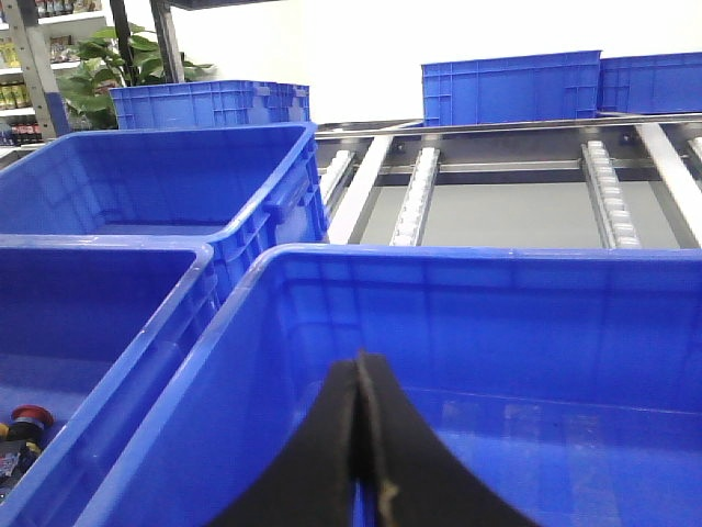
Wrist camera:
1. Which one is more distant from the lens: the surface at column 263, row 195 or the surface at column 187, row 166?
the surface at column 187, row 166
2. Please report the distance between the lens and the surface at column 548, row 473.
roughly 0.440 meters
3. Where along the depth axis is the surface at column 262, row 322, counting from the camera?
roughly 0.457 meters
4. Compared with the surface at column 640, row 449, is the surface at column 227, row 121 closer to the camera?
no
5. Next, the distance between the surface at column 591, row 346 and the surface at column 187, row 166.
roughly 0.632 meters
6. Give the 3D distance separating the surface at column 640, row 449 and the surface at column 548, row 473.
roughly 0.079 meters
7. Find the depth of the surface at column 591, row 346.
roughly 0.453 meters
